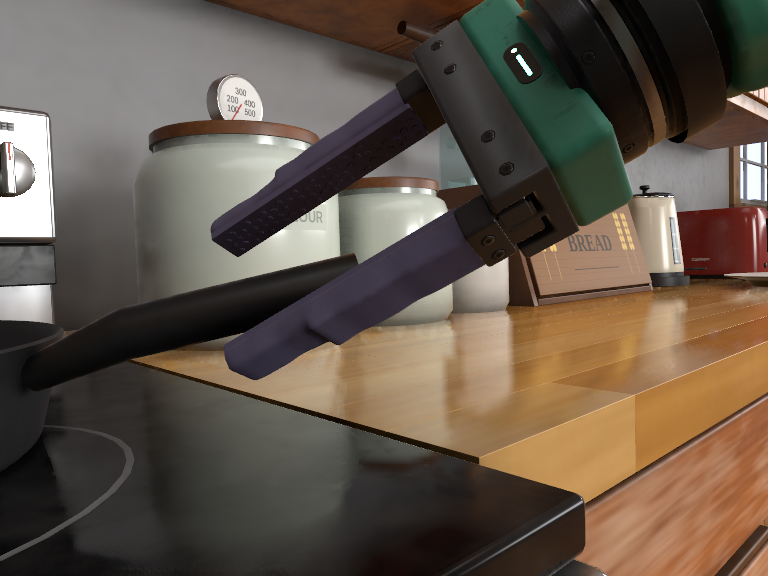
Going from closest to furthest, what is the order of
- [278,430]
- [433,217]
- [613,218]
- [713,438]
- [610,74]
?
1. [610,74]
2. [278,430]
3. [713,438]
4. [433,217]
5. [613,218]

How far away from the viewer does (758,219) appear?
1.494 m

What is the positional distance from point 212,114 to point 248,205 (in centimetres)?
42.1

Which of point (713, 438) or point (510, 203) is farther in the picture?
point (713, 438)

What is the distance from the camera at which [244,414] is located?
12.21 inches

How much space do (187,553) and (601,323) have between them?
599 millimetres

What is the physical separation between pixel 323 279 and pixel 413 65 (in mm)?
1095

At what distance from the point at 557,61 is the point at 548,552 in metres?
0.146

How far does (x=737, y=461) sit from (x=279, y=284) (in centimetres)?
53.3

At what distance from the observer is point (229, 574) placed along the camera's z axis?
0.491 feet

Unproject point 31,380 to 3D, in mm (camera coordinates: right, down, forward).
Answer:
(-136, 36, 225)

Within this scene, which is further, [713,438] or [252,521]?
[713,438]

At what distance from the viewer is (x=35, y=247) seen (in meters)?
0.645

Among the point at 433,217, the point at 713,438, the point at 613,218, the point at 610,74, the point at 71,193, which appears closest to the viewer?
the point at 610,74

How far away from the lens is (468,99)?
0.191 metres

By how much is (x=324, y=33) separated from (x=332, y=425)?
3.046 ft

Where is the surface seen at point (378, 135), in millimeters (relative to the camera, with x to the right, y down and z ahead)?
(-2, -59, 226)

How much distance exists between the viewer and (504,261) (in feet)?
2.853

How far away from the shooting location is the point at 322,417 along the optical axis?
12.25 inches

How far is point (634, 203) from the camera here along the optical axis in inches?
54.14

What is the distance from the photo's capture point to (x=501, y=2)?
0.201 meters

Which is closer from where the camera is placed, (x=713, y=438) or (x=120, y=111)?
(x=713, y=438)

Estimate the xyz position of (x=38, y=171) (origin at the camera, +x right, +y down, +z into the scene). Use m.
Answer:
(-0.371, -0.125, 0.629)
